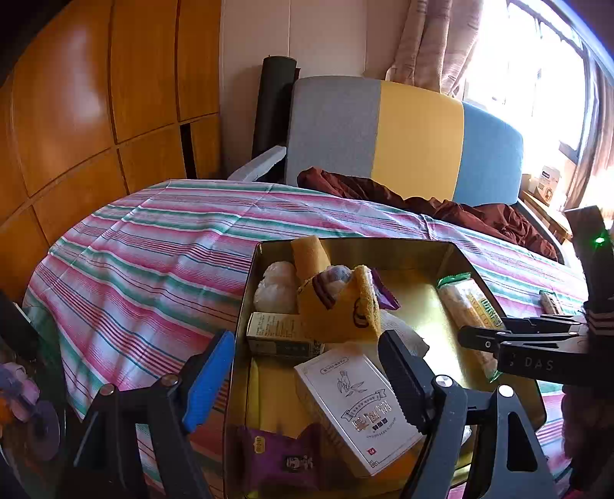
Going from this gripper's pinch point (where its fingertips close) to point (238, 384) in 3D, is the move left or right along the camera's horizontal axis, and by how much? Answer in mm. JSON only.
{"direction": "left", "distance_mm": 53}

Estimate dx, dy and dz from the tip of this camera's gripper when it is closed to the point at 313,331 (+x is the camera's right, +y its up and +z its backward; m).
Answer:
(0.007, -0.018, -0.062)

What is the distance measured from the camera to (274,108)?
91.6 centimetres

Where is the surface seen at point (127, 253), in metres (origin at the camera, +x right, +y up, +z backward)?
(-0.332, 0.028, -0.346)

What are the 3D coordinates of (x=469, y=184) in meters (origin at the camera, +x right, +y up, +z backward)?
(0.715, 0.369, -0.799)

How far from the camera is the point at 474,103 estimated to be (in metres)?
0.78

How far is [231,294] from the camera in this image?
0.29m

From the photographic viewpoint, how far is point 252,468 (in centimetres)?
12.0

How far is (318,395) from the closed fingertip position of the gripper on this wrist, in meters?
0.05

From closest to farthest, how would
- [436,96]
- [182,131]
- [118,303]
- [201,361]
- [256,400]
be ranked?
[201,361], [256,400], [118,303], [436,96], [182,131]

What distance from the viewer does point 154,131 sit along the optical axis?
0.70 meters

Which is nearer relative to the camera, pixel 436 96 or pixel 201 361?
pixel 201 361

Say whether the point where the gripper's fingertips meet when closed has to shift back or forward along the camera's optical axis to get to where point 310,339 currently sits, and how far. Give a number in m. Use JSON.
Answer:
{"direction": "forward", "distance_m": 0.069}

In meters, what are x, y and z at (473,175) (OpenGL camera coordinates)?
(0.729, 0.404, -0.775)

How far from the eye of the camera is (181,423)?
0.06m

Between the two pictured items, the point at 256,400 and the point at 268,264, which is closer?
the point at 256,400

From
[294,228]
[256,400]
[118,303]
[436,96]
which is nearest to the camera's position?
[256,400]

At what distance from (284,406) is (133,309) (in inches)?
9.34

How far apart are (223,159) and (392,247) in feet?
4.40

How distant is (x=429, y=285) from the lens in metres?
0.30

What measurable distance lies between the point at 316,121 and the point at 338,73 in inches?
14.75

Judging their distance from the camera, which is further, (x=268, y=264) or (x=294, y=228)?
(x=294, y=228)

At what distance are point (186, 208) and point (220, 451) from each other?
47.7cm

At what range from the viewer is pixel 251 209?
45.6 centimetres

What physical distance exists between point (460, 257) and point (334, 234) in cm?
20.6

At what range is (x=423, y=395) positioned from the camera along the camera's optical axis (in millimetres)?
66

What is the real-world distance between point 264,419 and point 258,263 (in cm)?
17.2
